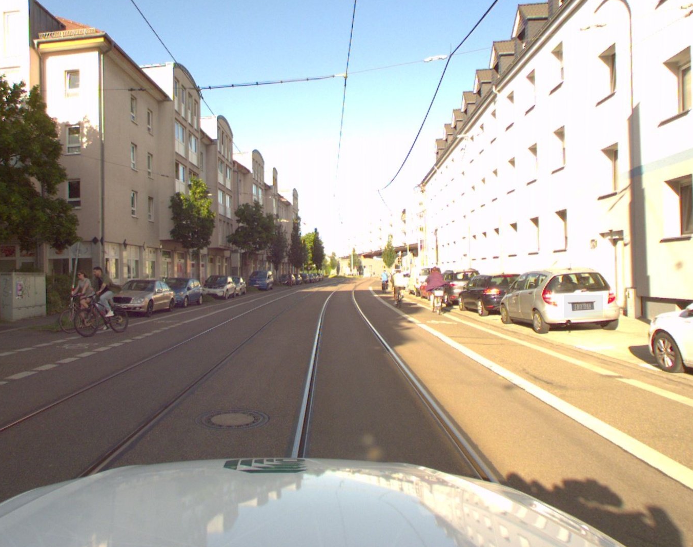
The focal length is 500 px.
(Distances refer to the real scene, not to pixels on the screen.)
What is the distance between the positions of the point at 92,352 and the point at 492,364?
24.2 feet

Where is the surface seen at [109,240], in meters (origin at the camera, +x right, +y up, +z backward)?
(-12.06, 1.66, -23.40)

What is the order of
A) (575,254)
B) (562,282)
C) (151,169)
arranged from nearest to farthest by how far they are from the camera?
(562,282)
(575,254)
(151,169)

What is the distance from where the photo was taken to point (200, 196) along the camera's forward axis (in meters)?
29.6

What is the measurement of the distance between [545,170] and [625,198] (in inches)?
225

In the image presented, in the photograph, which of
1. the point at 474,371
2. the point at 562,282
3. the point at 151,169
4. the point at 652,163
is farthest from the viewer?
the point at 151,169

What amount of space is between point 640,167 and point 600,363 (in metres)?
8.74

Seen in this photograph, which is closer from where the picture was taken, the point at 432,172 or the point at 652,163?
the point at 652,163

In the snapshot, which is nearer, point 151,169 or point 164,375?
point 164,375

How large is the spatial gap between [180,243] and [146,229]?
20.7ft

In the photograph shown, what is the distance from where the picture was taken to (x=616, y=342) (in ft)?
37.5

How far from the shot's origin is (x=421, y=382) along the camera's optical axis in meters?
7.12

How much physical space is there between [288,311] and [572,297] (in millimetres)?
9980

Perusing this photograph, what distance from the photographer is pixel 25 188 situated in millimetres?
18813

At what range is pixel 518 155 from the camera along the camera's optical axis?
24.9 metres

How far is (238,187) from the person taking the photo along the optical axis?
52.5 metres

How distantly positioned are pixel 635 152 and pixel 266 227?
1270 inches

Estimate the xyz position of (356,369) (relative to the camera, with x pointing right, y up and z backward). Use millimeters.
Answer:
(78, -1474, -7923)

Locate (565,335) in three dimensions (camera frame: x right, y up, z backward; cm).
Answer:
(499, -144, -1294)

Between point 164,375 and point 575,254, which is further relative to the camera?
point 575,254

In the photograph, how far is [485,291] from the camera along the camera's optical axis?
18.4 meters

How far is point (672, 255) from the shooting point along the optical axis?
571 inches

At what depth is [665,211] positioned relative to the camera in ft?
48.4
